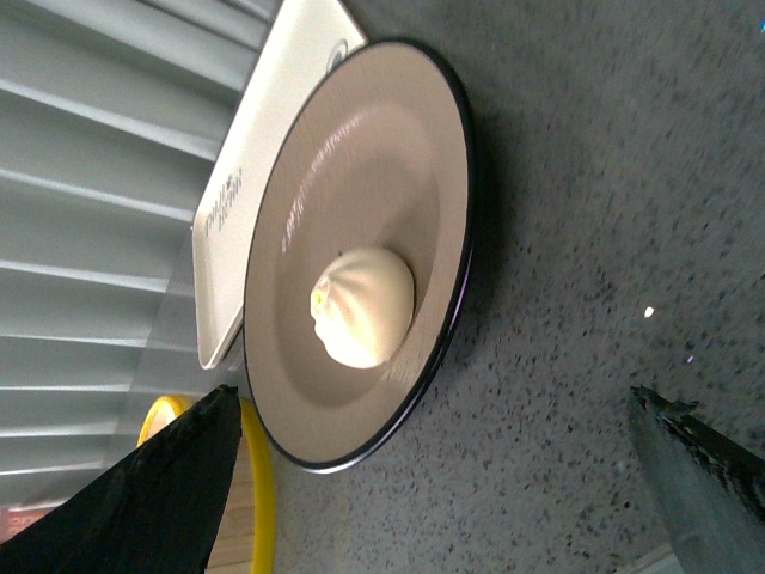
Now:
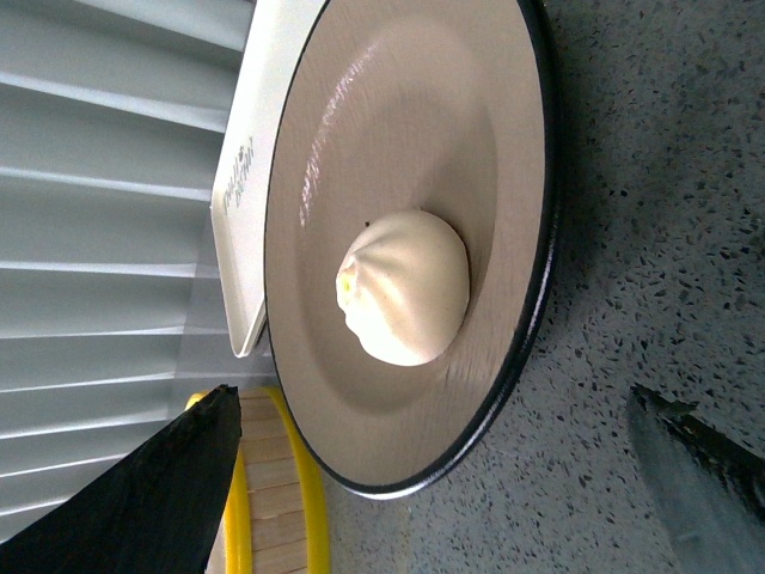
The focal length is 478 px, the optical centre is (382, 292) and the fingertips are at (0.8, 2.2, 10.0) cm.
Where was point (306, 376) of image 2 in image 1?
[274, 378]
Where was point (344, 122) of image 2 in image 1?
[329, 171]
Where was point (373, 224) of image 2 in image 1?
[345, 254]
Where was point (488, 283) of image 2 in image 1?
[425, 304]
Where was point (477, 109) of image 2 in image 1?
[430, 176]
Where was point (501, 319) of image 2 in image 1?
[430, 329]
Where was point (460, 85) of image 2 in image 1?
[420, 157]
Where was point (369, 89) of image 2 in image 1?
[352, 148]
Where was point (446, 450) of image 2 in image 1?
[383, 425]
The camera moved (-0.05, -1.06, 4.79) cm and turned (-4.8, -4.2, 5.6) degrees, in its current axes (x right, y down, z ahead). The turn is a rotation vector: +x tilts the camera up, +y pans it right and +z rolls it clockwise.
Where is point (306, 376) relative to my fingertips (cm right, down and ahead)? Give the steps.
In image 1: (274, 378)
Lens distortion: small
With the camera's turn undone = (274, 378) rotated by (4.8, 4.2, -5.6) degrees = (318, 345)
Parallax in y = 345 - 376 = -31 px
Pixels from centre = 345 - 292 = 53 px
Depth = (focal length * move down - pixels from centre * move ahead) / parallax = (478 * (-1.06) - 53 * 4.79) / (-31) = (-506.68 - 253.87) / (-31) = -760.55 / (-31) = 24.5 cm
Right of the camera = (x - centre x) * depth / focal length = (306 - 382) * 24.5 / 478 = -3.9 cm
Down from the camera = (y - centre y) * depth / focal length = (376 - 292) * 24.5 / 478 = 4.3 cm
Offset = (right, down, depth) - fingertips = (-3.9, 4.3, 24.5) - (0.8, 2.2, 10.0) = (-4.7, 2.1, 14.5) cm
Between the fingers? no
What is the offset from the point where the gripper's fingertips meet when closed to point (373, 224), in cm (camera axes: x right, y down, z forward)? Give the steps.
In image 1: (345, 254)
Lens distortion: small
With the camera's turn undone = (345, 254) rotated by (4.8, 4.2, -5.6) degrees = (374, 216)
Parallax in y = 216 - 224 = -8 px, too small to triangulate
Depth ~ 17.2 cm
Right of the camera = (x - centre x) * depth / focal length = (373 - 382) * 17.2 / 478 = -0.3 cm
Down from the camera = (y - centre y) * depth / focal length = (224 - 292) * 17.2 / 478 = -2.4 cm
Offset = (right, down, depth) - fingertips = (-0.3, -2.4, 17.2) - (0.8, 2.2, 10.0) = (-1.1, -4.6, 7.2) cm
Between the fingers? no
